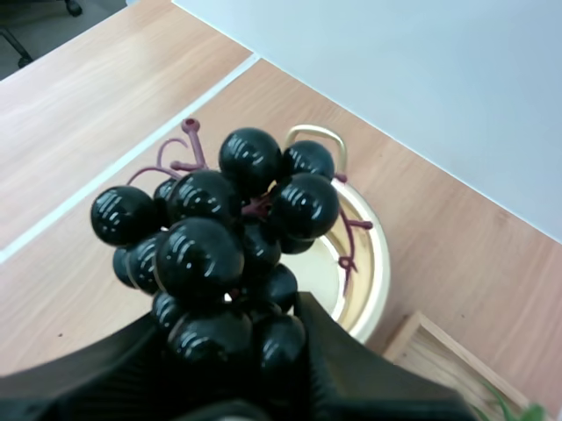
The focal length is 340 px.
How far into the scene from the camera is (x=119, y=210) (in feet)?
0.313

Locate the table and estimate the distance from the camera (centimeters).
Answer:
[89,105], 40.3 centimeters

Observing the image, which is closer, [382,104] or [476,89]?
[476,89]

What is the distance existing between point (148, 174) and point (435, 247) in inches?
11.67

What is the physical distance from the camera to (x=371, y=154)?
362 mm

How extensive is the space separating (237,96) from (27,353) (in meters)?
0.325

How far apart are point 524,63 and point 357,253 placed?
0.563 ft

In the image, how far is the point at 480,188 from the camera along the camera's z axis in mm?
334

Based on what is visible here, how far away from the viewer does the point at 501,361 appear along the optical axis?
10.64 inches

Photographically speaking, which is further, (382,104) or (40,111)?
(40,111)

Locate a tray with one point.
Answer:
(439, 355)

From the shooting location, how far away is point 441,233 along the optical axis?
0.320 m

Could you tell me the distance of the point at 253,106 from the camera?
396 millimetres

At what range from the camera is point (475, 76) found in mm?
259

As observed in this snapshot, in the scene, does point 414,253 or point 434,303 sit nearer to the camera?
point 434,303

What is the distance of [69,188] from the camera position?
353 mm

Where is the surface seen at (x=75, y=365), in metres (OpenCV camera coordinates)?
(-0.040, 0.030, 0.066)

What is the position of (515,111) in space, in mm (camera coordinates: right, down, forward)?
(177, -78, 257)

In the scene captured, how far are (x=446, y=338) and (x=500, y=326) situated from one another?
6.2 cm

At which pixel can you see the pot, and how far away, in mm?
(382,264), 232 mm
